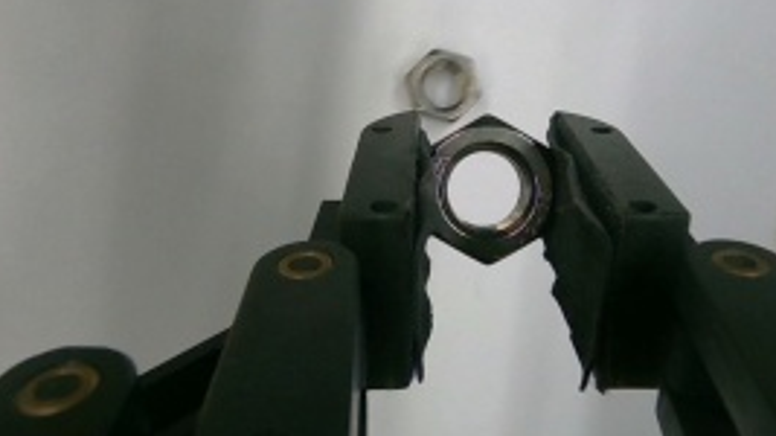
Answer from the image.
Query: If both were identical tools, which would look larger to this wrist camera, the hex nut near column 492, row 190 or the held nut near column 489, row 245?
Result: the held nut
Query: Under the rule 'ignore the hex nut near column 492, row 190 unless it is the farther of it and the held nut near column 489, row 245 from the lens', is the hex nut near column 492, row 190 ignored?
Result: no
